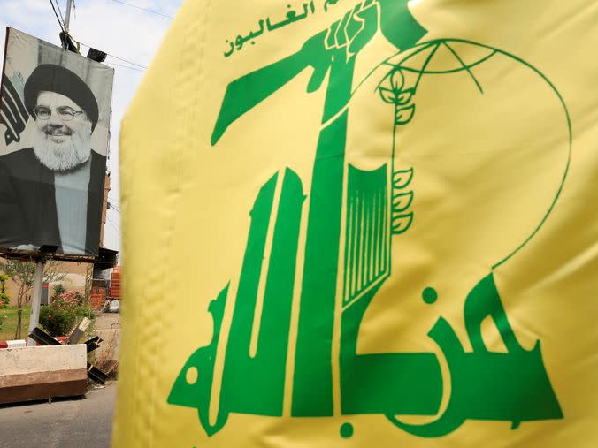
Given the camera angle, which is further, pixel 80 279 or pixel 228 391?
pixel 80 279

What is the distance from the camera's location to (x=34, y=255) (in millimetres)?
11070

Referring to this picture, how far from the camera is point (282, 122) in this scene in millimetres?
1122

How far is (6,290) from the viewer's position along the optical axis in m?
30.4

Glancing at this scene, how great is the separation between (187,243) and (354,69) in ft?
1.82

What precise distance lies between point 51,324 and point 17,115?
21.3 feet

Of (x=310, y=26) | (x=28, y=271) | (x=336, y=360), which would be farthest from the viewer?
(x=28, y=271)

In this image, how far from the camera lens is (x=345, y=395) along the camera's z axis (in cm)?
94

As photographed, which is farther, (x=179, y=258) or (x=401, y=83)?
(x=179, y=258)

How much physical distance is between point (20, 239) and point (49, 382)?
174 inches

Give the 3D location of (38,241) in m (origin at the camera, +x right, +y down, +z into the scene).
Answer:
(-5.73, 0.39, 10.84)

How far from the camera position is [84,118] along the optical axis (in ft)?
37.6

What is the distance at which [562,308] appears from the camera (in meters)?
0.86

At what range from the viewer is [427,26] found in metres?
0.99

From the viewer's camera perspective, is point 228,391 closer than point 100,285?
Yes

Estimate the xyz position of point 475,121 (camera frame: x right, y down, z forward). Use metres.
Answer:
(0.34, -0.20, 0.94)

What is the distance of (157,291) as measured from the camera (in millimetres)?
1238

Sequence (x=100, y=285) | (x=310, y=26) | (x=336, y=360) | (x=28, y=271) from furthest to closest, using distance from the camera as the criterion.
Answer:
1. (x=100, y=285)
2. (x=28, y=271)
3. (x=310, y=26)
4. (x=336, y=360)

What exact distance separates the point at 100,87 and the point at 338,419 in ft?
40.9

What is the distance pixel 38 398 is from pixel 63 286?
32401 millimetres

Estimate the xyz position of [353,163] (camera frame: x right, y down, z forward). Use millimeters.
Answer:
(112, -126, 1020)

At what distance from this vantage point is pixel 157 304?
4.02ft

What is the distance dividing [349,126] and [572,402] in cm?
65
